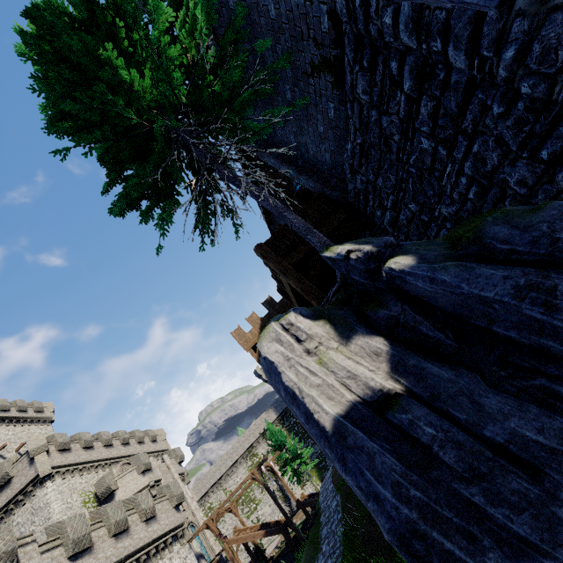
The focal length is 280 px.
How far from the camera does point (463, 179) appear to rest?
172 inches

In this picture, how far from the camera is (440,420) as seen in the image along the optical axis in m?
2.66

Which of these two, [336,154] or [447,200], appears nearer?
[447,200]

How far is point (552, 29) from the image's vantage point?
2.27 meters

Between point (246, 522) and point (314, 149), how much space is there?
63.0 metres

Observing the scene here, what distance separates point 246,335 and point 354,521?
15612 mm

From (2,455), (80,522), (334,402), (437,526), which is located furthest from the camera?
(2,455)

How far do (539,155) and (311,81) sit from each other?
16.9 ft

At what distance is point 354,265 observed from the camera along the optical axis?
3.82m

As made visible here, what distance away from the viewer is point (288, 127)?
338 inches

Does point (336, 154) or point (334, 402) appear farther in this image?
point (336, 154)

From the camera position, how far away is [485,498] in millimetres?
2207

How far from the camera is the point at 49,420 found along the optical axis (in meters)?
44.5

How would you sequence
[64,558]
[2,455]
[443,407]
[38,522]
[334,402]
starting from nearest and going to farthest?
1. [443,407]
2. [334,402]
3. [64,558]
4. [38,522]
5. [2,455]

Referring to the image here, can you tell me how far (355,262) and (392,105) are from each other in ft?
9.91

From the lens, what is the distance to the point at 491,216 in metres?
2.75

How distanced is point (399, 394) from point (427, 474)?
2.48 feet

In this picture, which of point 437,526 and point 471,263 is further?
point 471,263

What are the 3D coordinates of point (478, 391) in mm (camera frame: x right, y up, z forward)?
(1922, -1075, 2740)

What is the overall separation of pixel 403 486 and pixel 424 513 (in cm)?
22

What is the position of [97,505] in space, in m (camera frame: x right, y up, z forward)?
(-18.14, -22.03, 27.70)

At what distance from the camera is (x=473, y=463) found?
237 centimetres

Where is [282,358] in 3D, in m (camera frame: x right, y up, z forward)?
(0.02, -1.10, 4.03)
